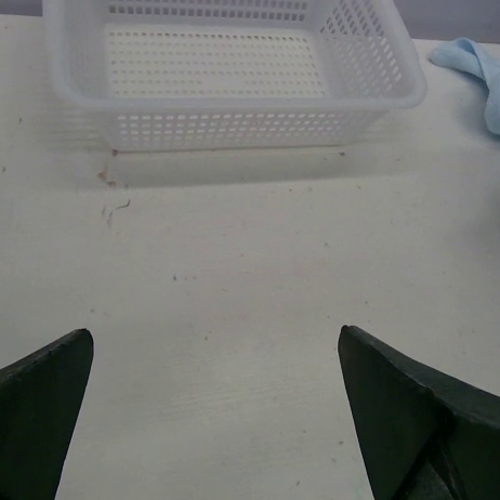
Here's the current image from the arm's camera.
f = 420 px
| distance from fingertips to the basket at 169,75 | 425 millimetres |
